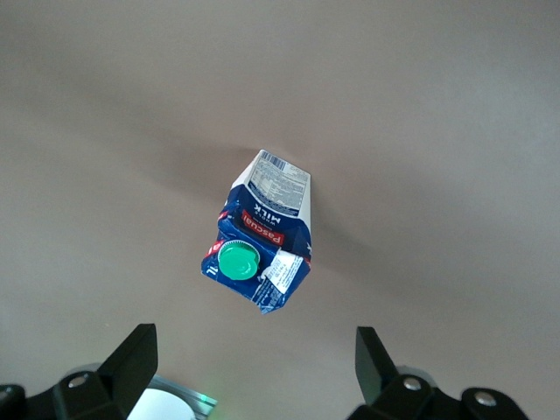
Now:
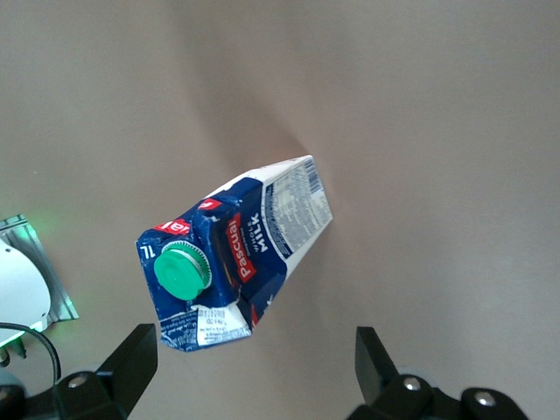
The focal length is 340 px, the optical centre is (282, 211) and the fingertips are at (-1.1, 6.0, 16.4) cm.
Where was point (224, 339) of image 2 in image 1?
[293, 276]
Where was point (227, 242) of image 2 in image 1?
[251, 230]
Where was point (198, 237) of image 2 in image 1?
[230, 234]
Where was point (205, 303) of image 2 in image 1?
[265, 265]
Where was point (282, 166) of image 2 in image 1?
[248, 168]
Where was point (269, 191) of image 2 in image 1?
[251, 186]
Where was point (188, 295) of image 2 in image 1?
[253, 270]
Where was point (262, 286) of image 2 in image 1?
[294, 239]
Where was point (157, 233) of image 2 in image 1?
[209, 256]
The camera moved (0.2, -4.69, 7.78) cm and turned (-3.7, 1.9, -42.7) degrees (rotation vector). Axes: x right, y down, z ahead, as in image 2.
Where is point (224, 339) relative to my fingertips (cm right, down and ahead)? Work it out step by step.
Match in image 1: (293, 276)
Lens distortion: small
Corrected for the turn = (293, 276) rotated by (3.7, -1.9, 42.7) degrees = (244, 242)
Shift in y = 242 - 339 = -97 px
Pixels from centre = 242 - 211 = 31 px
Depth = (focal length * move down - pixels from centre * move ahead) / shift = (340 * (-4.69) - 31 * 7.78) / (-97) = (-1594.6 - 241.18) / (-97) = -1835.78 / (-97) = 18.9 cm
Right of the camera = (x - centre x) * depth / focal length = (224 - 282) * 18.9 / 340 = -3.2 cm
Down from the camera = (y - centre y) * depth / focal length = (339 - 211) * 18.9 / 340 = 7.1 cm
From the fingertips = (right, down, depth) - fingertips = (-3.2, 7.1, 18.9) - (-1.1, 6.0, 16.4) = (-2.1, 1.1, 2.5) cm
Would the fingertips close on that exact spot? no
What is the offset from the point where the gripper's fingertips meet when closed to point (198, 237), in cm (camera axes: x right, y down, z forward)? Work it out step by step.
Match in image 1: (230, 234)
Lens distortion: small
Corrected for the turn = (230, 234) rotated by (3.7, -1.9, 42.7) degrees = (225, 168)
Shift in y = 168 - 237 = -69 px
Pixels from centre = 168 - 211 = -43 px
Depth = (focal length * move down - pixels from centre * move ahead) / shift = (340 * (-4.69) - (-43) * 7.78) / (-69) = (-1594.6 - (-334.54)) / (-69) = -1260.06 / (-69) = 18.3 cm
Right of the camera = (x - centre x) * depth / focal length = (198 - 282) * 18.3 / 340 = -4.5 cm
Down from the camera = (y - centre y) * depth / focal length = (237 - 211) * 18.3 / 340 = 1.4 cm
From the fingertips = (right, down, depth) - fingertips = (-4.5, 1.4, 18.3) - (-1.1, 6.0, 16.4) = (-3.4, -4.6, 1.9) cm
Would the fingertips close on that exact spot? no
